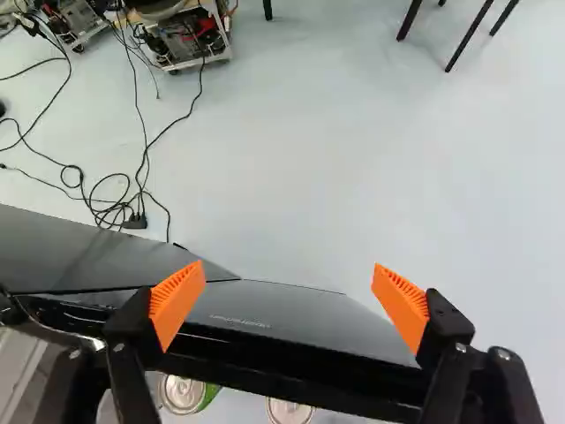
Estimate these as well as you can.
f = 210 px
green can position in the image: column 184, row 394
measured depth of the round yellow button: No round yellow button visible.
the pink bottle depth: No pink bottle visible.
